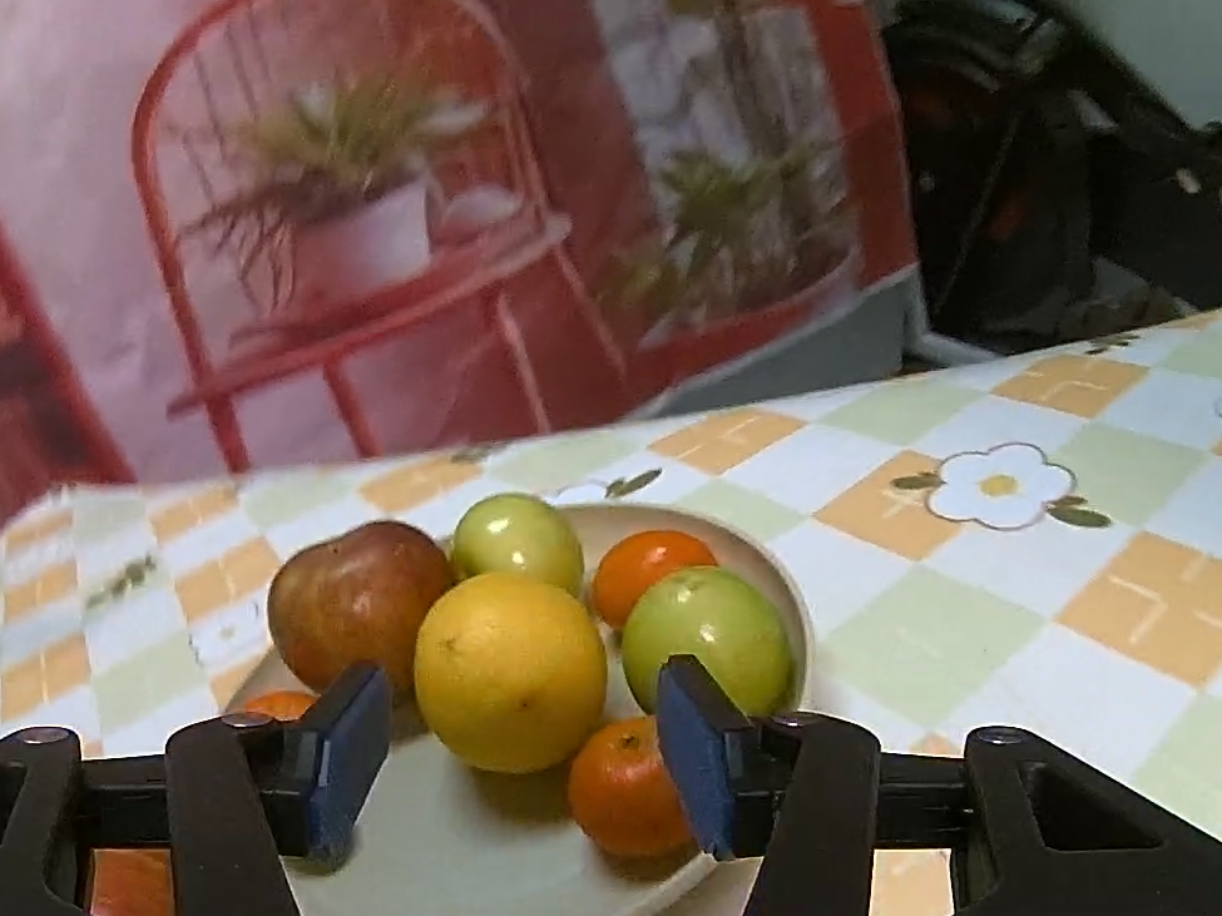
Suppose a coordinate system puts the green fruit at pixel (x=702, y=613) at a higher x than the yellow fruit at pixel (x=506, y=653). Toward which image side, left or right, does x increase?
right
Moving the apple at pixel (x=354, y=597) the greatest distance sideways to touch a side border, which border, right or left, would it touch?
right
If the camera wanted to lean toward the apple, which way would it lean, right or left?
left
